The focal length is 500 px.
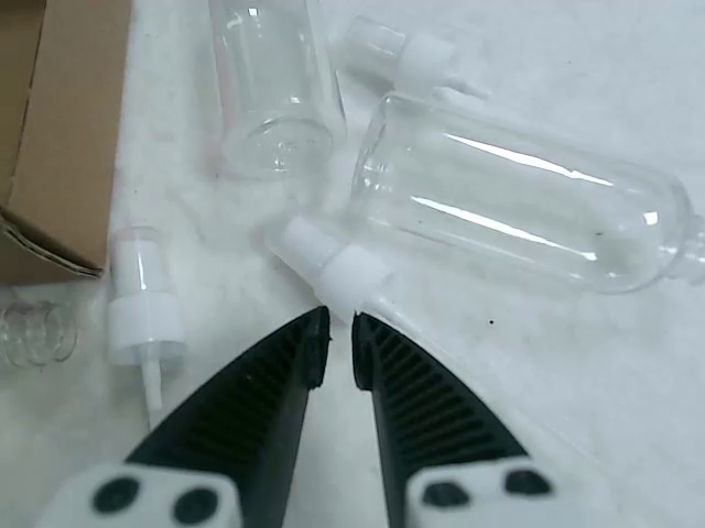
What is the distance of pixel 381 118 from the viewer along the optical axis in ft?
0.67

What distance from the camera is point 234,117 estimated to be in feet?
0.60

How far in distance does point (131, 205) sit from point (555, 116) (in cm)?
17.2

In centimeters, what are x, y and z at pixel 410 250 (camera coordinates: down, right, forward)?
(-0.5, 1.8, 18.4)

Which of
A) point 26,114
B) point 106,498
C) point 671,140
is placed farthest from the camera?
point 671,140

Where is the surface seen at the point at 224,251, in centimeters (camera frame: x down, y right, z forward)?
(-0.5, -5.0, 18.2)

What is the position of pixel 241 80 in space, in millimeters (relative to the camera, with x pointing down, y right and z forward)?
(-70, -45, 189)

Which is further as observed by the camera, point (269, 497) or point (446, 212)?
point (446, 212)

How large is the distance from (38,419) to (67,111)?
0.10 meters

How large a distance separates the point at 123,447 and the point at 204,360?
36 millimetres

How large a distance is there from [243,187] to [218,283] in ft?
0.13

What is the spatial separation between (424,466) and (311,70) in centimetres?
16.3

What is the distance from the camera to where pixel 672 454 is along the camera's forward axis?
15.9 cm

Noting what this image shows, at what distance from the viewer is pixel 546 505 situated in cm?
7.0

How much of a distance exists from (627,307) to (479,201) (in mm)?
64

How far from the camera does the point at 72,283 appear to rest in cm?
17.9

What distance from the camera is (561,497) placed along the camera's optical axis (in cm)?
7.2

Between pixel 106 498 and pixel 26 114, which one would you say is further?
pixel 26 114

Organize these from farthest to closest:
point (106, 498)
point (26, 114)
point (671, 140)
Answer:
1. point (671, 140)
2. point (26, 114)
3. point (106, 498)

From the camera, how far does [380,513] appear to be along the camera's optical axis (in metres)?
0.15

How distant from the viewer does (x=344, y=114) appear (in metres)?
0.20

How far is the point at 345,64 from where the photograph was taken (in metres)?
0.21

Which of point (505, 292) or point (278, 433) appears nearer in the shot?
point (278, 433)
